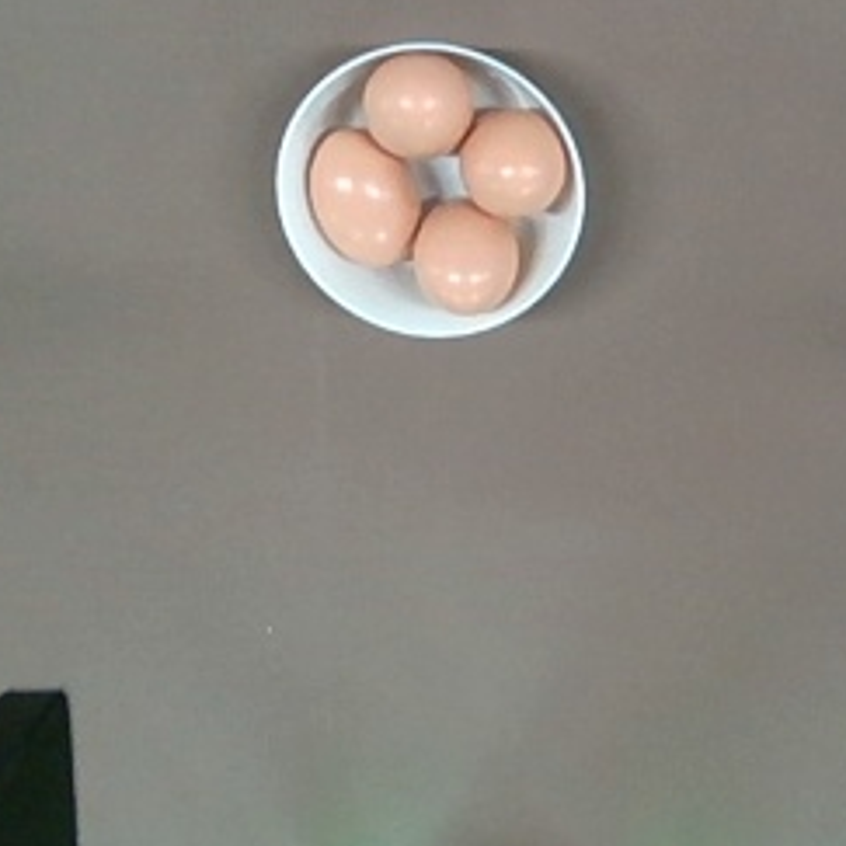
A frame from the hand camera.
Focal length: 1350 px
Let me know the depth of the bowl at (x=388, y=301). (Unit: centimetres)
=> 54.6cm.
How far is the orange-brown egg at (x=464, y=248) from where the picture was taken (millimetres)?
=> 524mm.
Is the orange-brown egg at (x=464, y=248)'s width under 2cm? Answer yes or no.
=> No.
